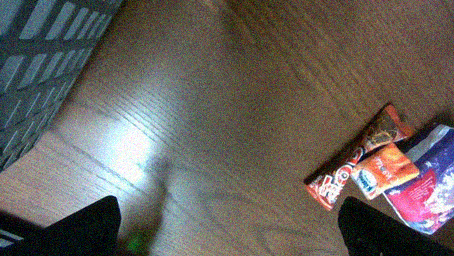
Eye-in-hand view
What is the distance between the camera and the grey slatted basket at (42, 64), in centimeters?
Close to 15.1 cm.
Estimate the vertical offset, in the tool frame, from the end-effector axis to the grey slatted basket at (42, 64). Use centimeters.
Move 4.4 cm up.
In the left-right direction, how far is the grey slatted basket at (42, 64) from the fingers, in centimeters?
From here, 12.2 cm left.
